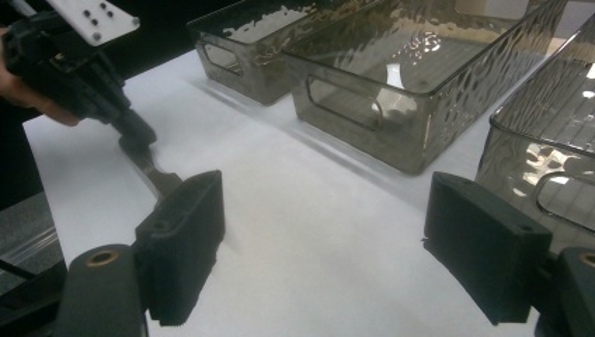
Which would the camera see as farther away: point (141, 207) or point (432, 141)?
point (141, 207)
Need depth of point (469, 170) from the camera.
0.244 m
How far away does point (83, 204) sit from the point where this was shot?
0.293 m
